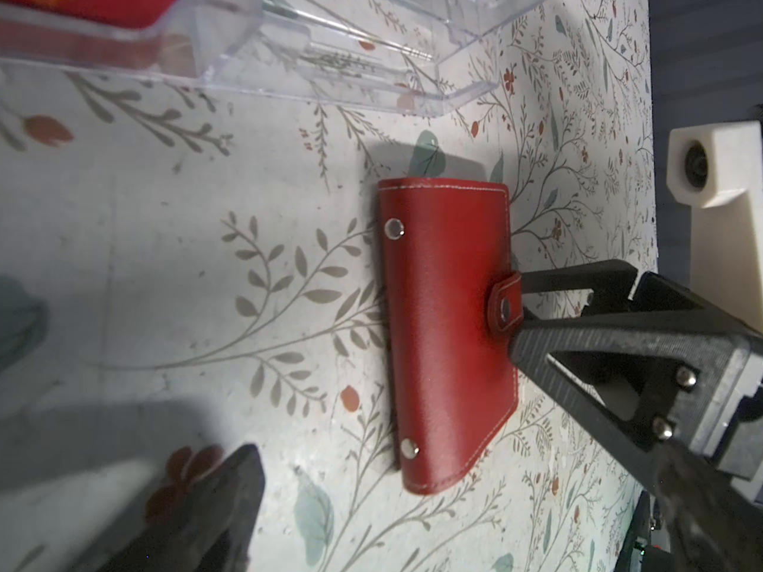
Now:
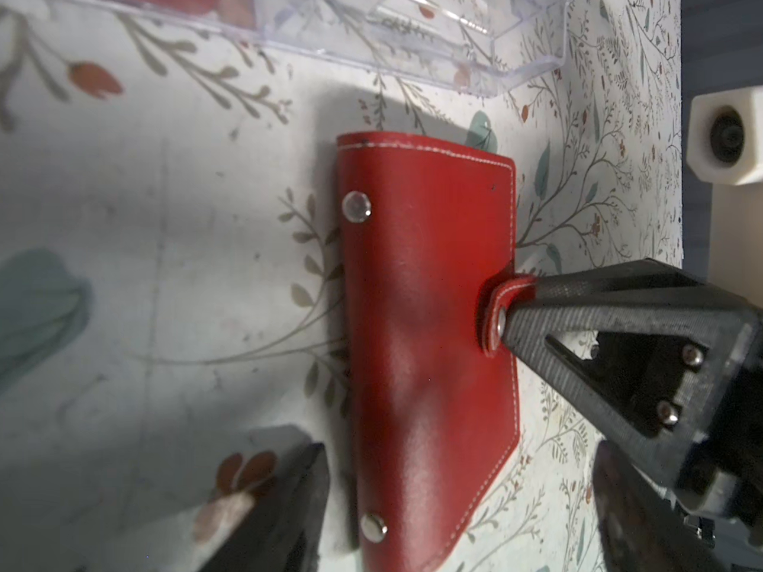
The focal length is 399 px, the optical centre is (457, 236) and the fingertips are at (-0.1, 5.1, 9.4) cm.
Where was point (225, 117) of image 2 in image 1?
[169, 153]
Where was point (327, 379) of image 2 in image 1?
[273, 380]
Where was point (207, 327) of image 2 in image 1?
[155, 336]
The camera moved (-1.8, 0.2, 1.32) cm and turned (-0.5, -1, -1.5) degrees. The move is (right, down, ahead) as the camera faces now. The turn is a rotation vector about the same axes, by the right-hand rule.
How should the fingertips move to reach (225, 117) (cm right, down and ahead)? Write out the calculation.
Match in image 1: (169, 153)
Lens distortion: small
Corrected for the turn = (169, 153) rotated by (0.5, 1, 1.5) degrees = (181, 143)
Parallax in x = 181 - 225 = -44 px
Pixels from centre = 181 - 457 = -276 px
Depth = (focal length · move right - pixels from centre · move ahead) / parallax = (399 · (-1.8) - (-276) · 1.32) / (-44) = (-718.2 - (-364.32)) / (-44) = -353.88 / (-44) = 8.0 cm
Right of the camera = (x - centre x) · depth / focal length = (225 - 457) · 8.0 / 399 = -4.7 cm
Down from the camera = (y - centre y) · depth / focal length = (117 - 236) · 8.0 / 399 = -2.4 cm
Offset = (right, down, depth) - fingertips = (-4.7, -2.4, 8.0) - (-0.1, 5.1, 9.4) = (-4.6, -7.5, -1.4) cm
Between the fingers? no
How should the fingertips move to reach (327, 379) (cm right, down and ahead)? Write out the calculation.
Match in image 1: (273, 380)
Lens distortion: small
Corrected for the turn = (273, 380) rotated by (0.5, 1, 1.5) degrees = (278, 370)
Parallax in x = 278 - 327 = -49 px
Pixels from centre = 278 - 457 = -179 px
Depth = (focal length · move right - pixels from centre · move ahead) / parallax = (399 · (-1.8) - (-179) · 1.32) / (-49) = (-718.2 - (-236.28)) / (-49) = -481.92 / (-49) = 9.8 cm
Right of the camera ≈ -3.2 cm
Down from the camera ≈ 3.3 cm
Offset = (right, down, depth) - fingertips = (-3.2, 3.3, 9.8) - (-0.1, 5.1, 9.4) = (-3.1, -1.8, 0.4) cm
Between the fingers? maybe
